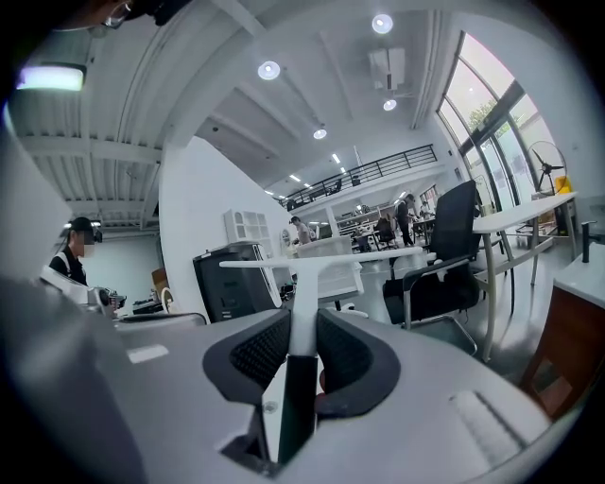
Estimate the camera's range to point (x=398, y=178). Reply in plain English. 4.18 meters from the camera.
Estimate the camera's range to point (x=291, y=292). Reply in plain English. 2.42 meters from the camera.
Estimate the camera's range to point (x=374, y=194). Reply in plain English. 4.86 meters from the camera.
